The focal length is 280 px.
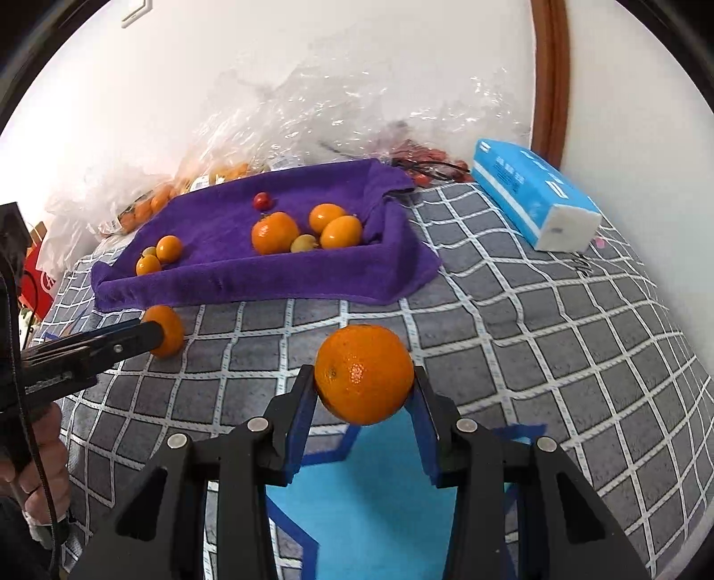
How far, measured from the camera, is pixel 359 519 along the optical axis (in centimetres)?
10.1

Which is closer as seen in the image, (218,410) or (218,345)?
(218,410)

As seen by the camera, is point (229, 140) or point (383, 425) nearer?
point (383, 425)

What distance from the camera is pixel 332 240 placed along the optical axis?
22.2cm

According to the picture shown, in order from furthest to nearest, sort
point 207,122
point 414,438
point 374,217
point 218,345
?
point 207,122, point 374,217, point 218,345, point 414,438

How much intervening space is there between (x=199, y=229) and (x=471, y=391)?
1.180ft

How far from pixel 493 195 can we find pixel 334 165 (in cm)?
20.2

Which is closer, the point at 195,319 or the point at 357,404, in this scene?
the point at 357,404

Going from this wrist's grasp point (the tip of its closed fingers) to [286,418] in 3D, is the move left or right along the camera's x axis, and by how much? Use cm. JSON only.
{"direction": "left", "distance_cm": 2.6}

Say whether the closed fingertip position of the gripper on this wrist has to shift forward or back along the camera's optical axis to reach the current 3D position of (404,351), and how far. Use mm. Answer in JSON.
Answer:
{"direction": "back", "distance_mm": 22}

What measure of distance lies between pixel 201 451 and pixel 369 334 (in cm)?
7.5

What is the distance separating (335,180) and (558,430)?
349mm

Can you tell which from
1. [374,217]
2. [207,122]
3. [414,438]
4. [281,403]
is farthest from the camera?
[207,122]

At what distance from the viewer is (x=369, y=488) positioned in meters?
0.112

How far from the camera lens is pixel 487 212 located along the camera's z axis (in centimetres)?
25.5

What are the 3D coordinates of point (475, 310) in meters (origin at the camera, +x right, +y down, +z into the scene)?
(0.075, 0.004, 0.171)

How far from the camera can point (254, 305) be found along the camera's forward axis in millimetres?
209

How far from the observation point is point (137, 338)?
0.426 ft

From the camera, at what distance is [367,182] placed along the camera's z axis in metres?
0.302

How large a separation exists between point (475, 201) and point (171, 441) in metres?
0.320

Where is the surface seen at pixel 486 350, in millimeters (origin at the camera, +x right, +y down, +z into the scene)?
(74, 27, 151)

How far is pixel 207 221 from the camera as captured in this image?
1.066ft

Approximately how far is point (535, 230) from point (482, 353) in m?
0.144

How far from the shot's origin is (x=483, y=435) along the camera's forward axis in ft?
0.232

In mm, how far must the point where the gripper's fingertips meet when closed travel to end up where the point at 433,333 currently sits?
59

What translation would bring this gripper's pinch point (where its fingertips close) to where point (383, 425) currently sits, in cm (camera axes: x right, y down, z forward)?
(1.0, 2.9, 0.8)

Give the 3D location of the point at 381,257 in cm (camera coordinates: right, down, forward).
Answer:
(1.3, -3.2, 18.7)
